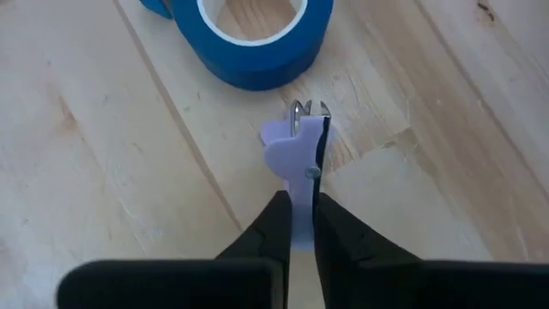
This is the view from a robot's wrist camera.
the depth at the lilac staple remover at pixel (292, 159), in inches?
4.2in
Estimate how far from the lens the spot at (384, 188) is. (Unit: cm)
12.3cm
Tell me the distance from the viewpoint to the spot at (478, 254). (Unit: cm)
12.0cm
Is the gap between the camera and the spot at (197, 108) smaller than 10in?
yes
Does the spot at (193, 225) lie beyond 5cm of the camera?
yes
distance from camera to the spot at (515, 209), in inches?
4.8in
